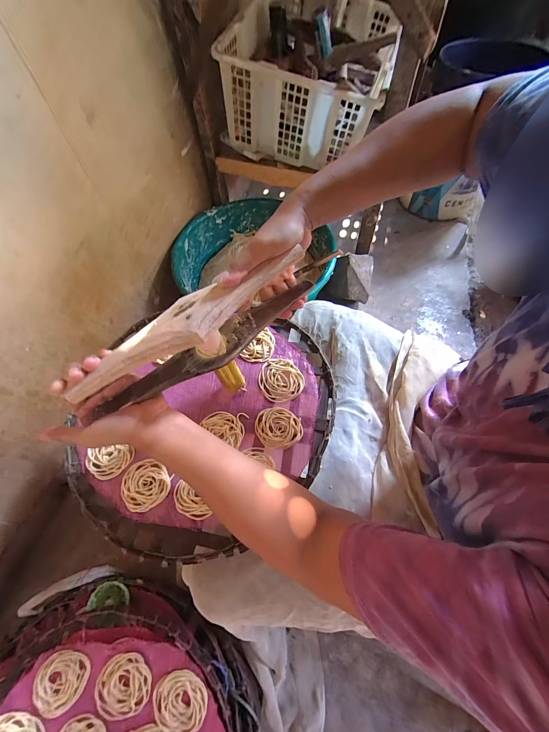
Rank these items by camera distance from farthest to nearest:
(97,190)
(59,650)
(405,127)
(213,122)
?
(213,122) > (97,190) > (59,650) > (405,127)

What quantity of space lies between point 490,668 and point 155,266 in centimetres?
84.8

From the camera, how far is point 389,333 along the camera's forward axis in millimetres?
548

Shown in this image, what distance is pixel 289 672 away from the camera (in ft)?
1.415

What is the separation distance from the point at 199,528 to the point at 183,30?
906mm

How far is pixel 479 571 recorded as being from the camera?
148 mm

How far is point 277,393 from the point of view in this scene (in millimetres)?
424

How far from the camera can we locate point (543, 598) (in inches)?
4.80

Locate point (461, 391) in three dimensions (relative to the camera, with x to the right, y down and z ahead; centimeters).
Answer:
(22.8, 3.4, 32.2)

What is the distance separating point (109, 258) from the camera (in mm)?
605

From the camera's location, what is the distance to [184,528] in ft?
1.110

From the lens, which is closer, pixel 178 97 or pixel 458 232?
pixel 178 97

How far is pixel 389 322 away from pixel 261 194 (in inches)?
30.10

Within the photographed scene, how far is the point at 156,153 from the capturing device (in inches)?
26.01

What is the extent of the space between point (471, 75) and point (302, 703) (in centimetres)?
139.8

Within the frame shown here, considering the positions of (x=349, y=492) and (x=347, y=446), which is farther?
(x=347, y=446)

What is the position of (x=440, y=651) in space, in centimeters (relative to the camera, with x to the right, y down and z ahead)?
(9.5, 16.4, 14.3)

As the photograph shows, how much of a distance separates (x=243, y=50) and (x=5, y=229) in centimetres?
68.8

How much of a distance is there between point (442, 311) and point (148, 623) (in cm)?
98.6

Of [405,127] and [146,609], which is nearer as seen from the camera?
[405,127]

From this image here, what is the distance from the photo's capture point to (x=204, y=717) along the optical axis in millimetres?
335

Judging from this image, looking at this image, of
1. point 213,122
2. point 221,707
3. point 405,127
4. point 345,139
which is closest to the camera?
point 405,127

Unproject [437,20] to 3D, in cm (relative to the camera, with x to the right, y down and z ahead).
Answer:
(27.2, -56.9, 48.2)
